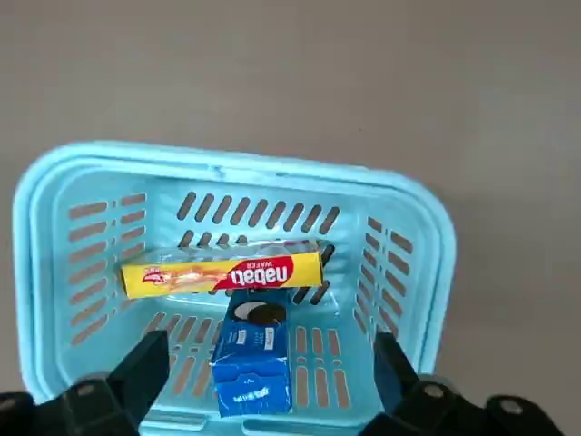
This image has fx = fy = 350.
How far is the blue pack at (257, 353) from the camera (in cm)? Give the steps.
Actual size ≈ 6.1 cm
Edges: (213, 353), (287, 353)
Size in the image = 287 − 213 = 74 px
Distance = focal length × actual size / size in the image = 350 × 6.1 / 74 = 28.9 cm
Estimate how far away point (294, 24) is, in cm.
39.2
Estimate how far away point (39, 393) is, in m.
0.279
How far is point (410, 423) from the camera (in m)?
0.078
